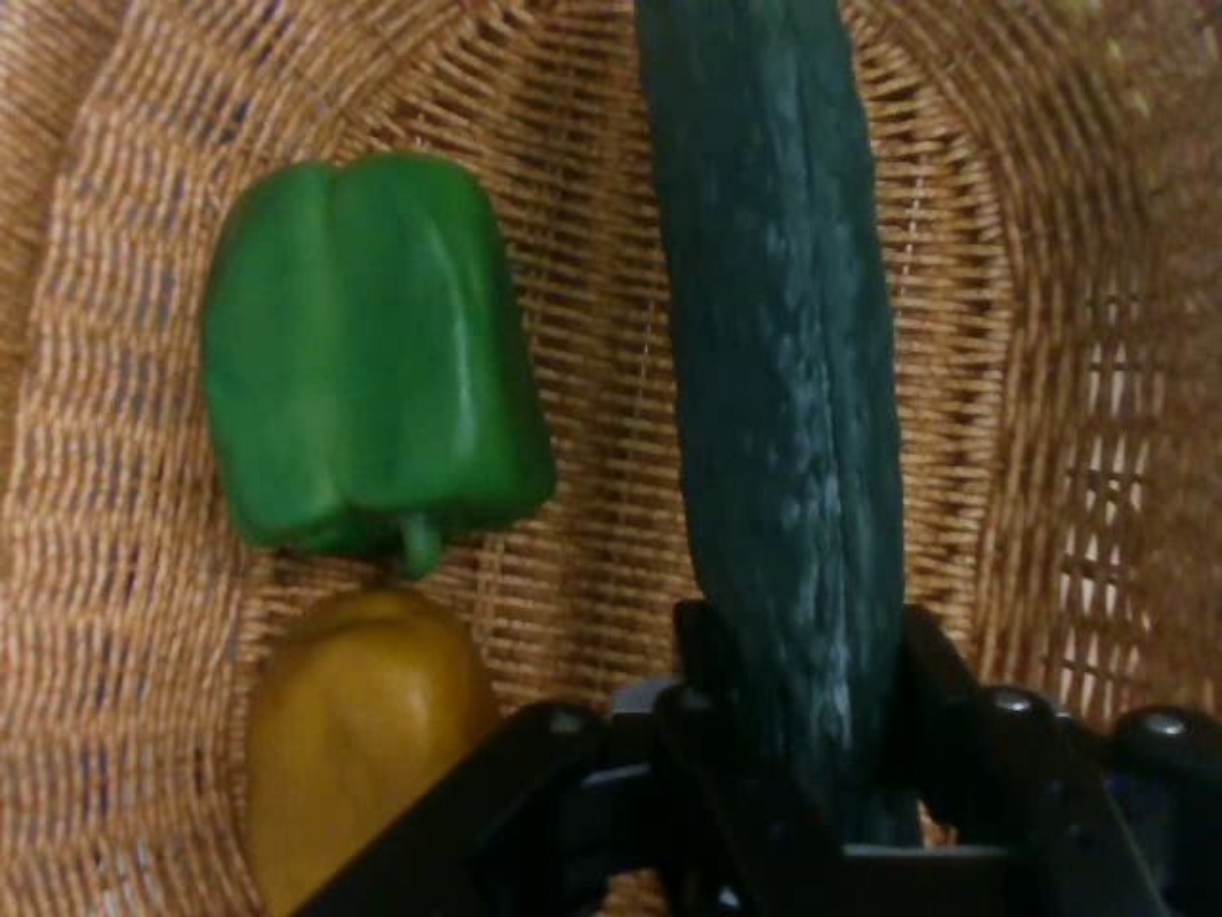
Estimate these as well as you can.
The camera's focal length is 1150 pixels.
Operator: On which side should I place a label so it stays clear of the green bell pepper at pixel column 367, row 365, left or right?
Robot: right
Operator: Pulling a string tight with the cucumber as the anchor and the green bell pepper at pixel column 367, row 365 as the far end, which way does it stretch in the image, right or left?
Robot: left
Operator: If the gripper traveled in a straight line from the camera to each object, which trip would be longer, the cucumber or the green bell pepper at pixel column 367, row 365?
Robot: the green bell pepper
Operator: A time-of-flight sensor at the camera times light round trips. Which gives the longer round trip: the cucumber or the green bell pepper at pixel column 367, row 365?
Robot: the green bell pepper
